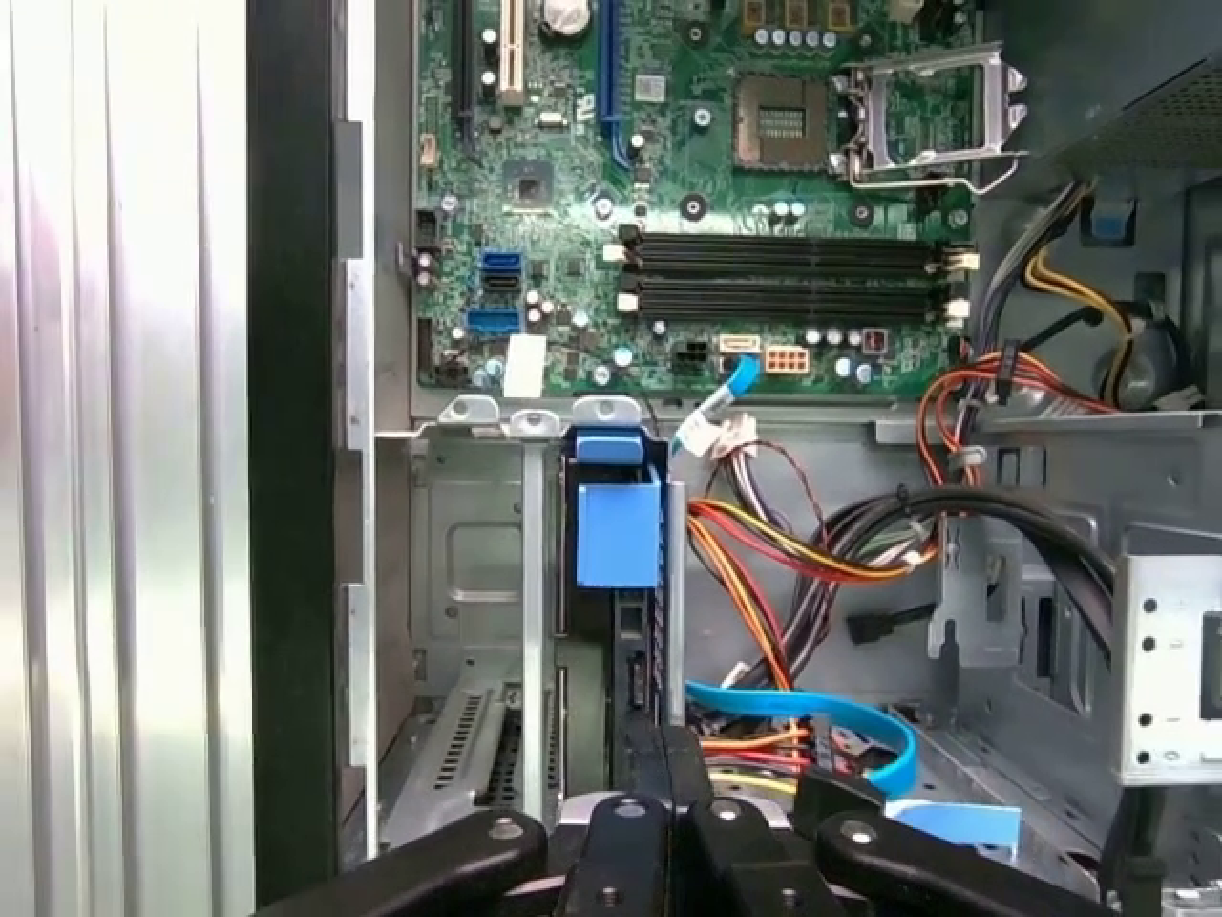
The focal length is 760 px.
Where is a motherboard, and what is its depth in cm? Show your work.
Pixel: (638, 199)
Edges: (415, 195), (973, 199)
Size in pixels = √((973 - 415)² + (199 - 195)²) = 558 px
Real size ≈ 24.4 cm
Distance from the camera = focal length · real size / size in pixels = 760 · 24.4 / 558 = 33.2 cm
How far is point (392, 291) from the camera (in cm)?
29.9
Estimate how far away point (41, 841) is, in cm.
34.4
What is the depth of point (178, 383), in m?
0.34
